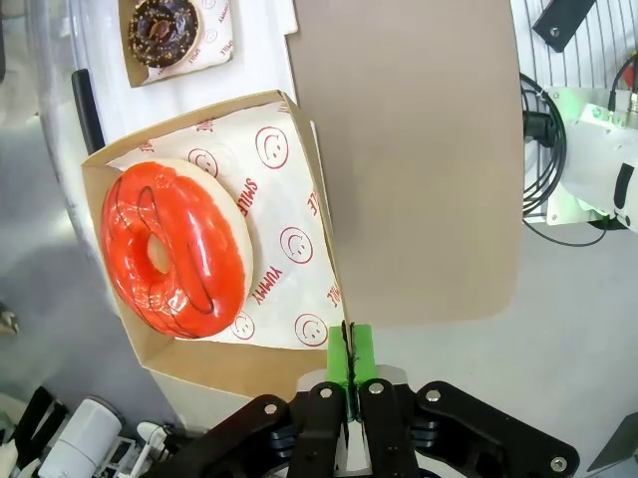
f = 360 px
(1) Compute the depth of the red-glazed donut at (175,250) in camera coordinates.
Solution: It's 14 cm away.
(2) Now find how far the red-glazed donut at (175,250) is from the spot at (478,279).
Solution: Close to 43 cm.
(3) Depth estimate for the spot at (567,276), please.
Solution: It's about 112 cm away.
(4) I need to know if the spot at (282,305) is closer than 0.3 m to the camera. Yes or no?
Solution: Yes.
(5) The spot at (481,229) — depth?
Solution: About 43 cm from the camera.
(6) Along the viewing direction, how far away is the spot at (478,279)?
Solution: About 46 cm from the camera.
